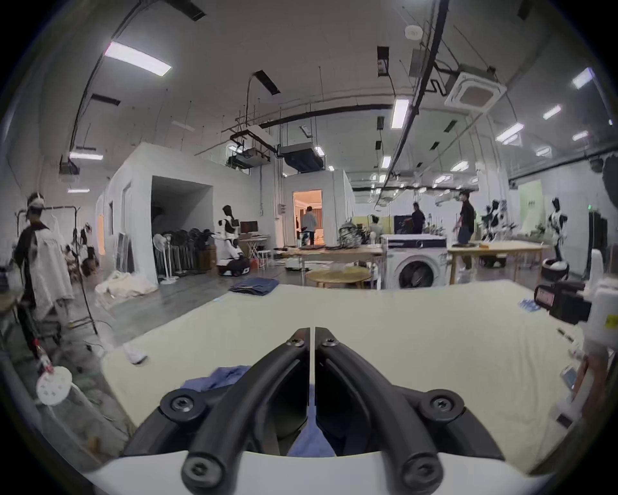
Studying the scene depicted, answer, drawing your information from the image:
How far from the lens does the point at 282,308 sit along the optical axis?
0.883 meters

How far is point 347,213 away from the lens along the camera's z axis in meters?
7.011

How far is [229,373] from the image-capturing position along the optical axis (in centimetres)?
39.7

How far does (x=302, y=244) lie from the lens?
3926 millimetres

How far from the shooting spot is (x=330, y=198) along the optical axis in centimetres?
659.2

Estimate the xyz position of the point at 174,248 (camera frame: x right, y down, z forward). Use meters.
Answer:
(-3.304, 0.005, 3.736)

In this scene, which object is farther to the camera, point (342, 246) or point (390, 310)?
point (342, 246)

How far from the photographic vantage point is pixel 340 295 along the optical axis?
106.4cm

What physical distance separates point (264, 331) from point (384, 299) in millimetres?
655

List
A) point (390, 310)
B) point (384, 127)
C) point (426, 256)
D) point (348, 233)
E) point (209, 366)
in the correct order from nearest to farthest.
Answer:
1. point (209, 366)
2. point (390, 310)
3. point (426, 256)
4. point (348, 233)
5. point (384, 127)

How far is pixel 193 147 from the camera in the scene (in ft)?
18.789

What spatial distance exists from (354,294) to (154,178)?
4.680m

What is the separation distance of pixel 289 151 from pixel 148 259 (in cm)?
487.3

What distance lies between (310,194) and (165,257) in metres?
5.389

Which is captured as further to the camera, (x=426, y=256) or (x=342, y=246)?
(x=342, y=246)

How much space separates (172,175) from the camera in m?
3.353

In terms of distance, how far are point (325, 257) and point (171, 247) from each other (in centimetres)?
386.9

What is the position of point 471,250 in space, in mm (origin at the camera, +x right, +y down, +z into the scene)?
(1548, 27, 1303)

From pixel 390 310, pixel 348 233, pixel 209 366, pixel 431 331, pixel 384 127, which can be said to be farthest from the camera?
pixel 384 127

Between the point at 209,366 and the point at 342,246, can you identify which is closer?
the point at 209,366

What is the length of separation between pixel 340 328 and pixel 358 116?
7612mm

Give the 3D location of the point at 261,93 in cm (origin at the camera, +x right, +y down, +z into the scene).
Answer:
(-151.0, -484.7, 427.9)

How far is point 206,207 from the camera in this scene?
4785mm
